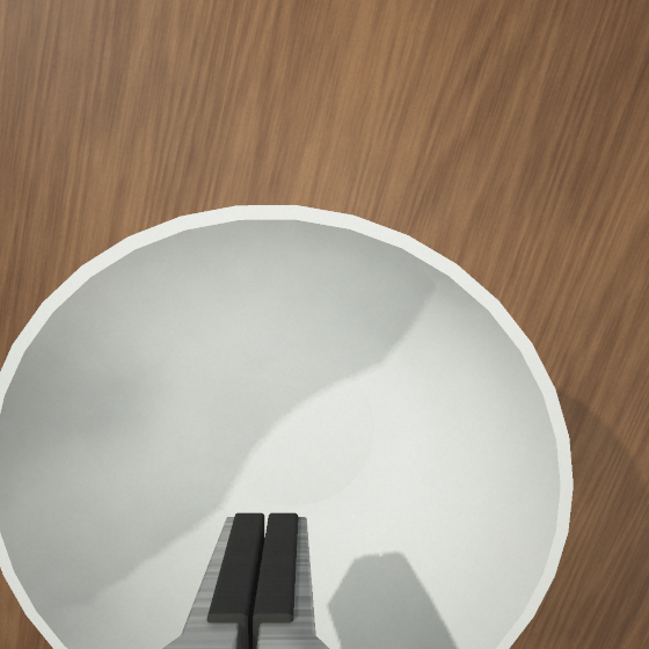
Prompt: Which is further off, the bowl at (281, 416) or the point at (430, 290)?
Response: the bowl at (281, 416)

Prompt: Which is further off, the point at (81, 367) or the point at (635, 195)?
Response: the point at (635, 195)

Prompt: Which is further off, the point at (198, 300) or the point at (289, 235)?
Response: the point at (198, 300)

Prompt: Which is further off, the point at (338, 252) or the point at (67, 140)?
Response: the point at (67, 140)

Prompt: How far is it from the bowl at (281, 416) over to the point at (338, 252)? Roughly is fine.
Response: 7 cm

